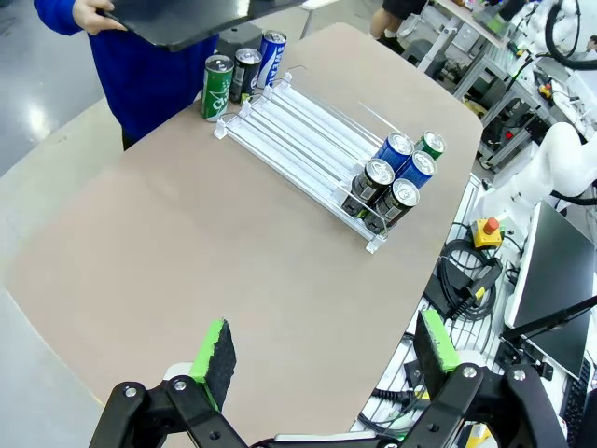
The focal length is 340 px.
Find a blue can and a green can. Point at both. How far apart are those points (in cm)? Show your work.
Blue can: pixel (396, 148), depth ~ 54.6 cm
Green can: pixel (430, 144), depth ~ 58.1 cm
Offset across the image ~ 8.1 cm
Depth offset = 58.1 - 54.6 = 3.5 cm
Straight-line distance = sqrt(offset across the image**2 + depth offset**2) = sqrt(8.1**2 + 3.5**2) = 8.8 cm
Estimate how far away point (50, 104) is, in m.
1.510
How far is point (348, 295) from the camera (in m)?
0.559
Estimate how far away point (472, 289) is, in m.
0.773
